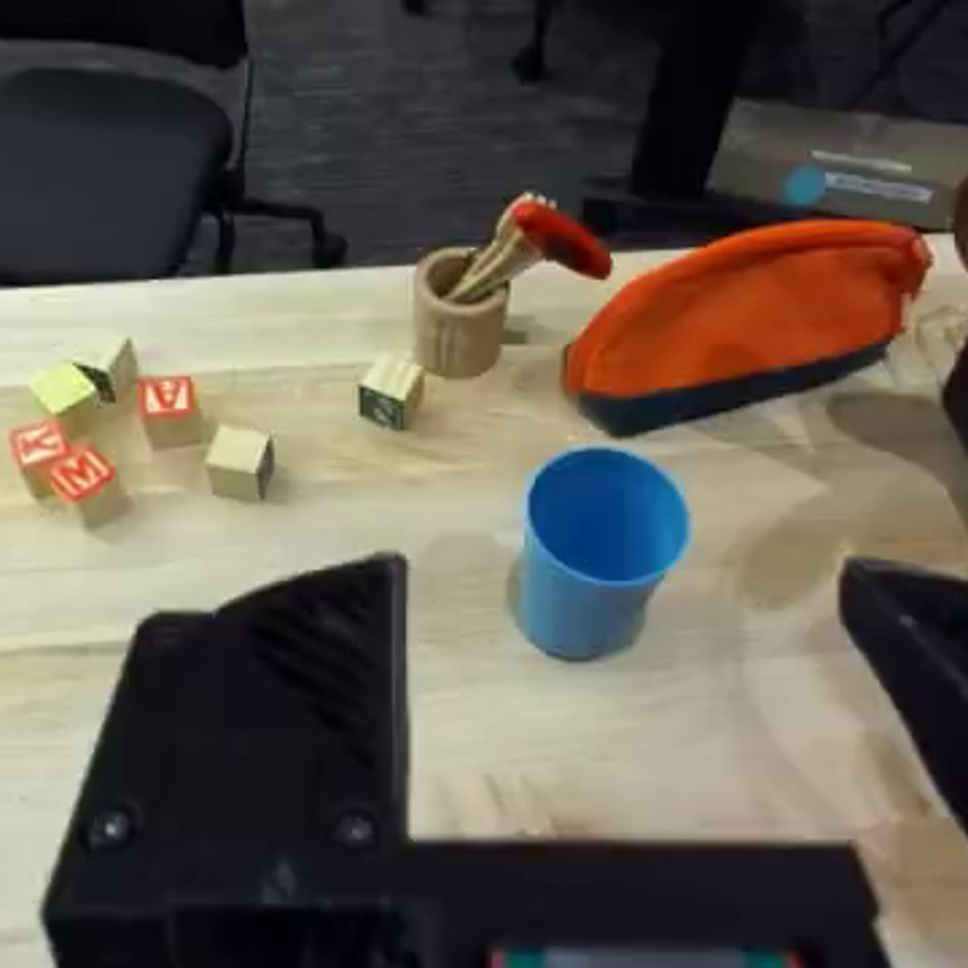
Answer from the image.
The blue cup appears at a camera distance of 520 mm.
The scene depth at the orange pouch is 582 mm.
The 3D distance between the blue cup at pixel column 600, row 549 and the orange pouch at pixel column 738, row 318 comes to 175 mm.
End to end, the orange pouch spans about 233 mm.
